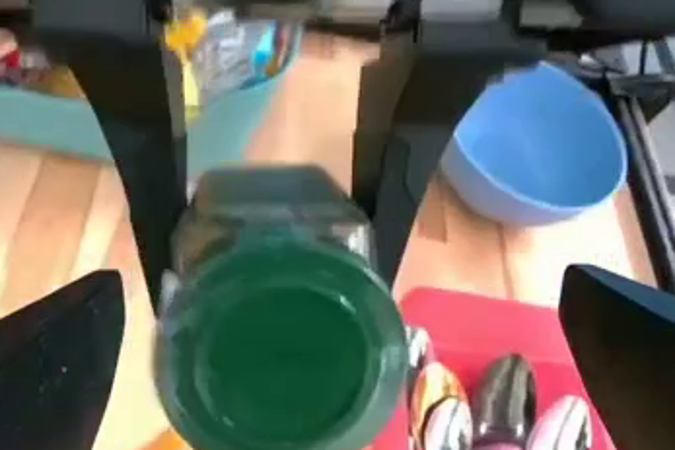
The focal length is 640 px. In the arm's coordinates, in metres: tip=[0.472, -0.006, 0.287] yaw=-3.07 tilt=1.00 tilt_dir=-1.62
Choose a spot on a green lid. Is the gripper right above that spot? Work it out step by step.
Green lid: at (283, 332)
Where the gripper would land: (360, 302)
Error right in the image ≈ -0.013 m
Error up in the image ≈ -0.005 m
Image right, in the arm's axes = (cos(yaw), sin(yaw)) = (cos(-3.07), sin(-3.07)) = (-0.997, -0.072)
Image up, in the arm's axes = (-sin(yaw), cos(yaw)) = (0.072, -0.997)
Move = error right * image right + error up * image up = -0.013 * (-0.997, -0.072) + (-0.005) * (0.072, -0.997) = (0.013, 0.006) m
Target = tip + move = (0.472, -0.006) + (0.013, 0.006) = (0.485, 0.000) m
Distance to move = sqrt(0.013^2 + 0.006^2) = 0.014 m
Lined up (within 0.02 m)? 0.014 < 0.02, so yes
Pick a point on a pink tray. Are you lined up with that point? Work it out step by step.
Pink tray: at (481, 328)
Where the gripper would land: (360, 302)
Error right in the image ≈ 0.159 m
Error up in the image ≈ 0.124 m, ignoring height (the point only appears below the landing spot because of the viewpoint)
Image right, in the arm's axes = (cos(yaw), sin(yaw)) = (cos(-3.07), sin(-3.07)) = (-0.997, -0.072)
Image up, in the arm's axes = (-sin(yaw), cos(yaw)) = (0.072, -0.997)
Move = error right * image right + error up * image up = 0.159 * (-0.997, -0.072) + 0.124 * (0.072, -0.997) = (-0.150, -0.135) m
Target = tip + move = (0.472, -0.006) + (-0.150, -0.135) = (0.322, -0.141) m
Distance to move = sqrt((-0.150)^2 + (-0.135)^2) = 0.202 m
Lined up (within 0.02 m)? 0.202 >= 0.02, so no
